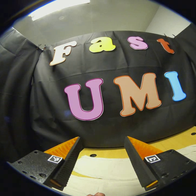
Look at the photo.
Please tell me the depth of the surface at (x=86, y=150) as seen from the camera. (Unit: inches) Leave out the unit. 25
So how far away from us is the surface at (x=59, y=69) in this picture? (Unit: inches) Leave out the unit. 27
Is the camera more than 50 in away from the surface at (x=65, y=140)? no
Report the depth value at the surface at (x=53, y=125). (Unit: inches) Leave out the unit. 26
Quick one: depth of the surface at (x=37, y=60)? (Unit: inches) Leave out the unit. 29
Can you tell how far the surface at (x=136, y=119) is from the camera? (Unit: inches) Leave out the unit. 23
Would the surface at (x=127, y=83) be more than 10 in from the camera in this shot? yes
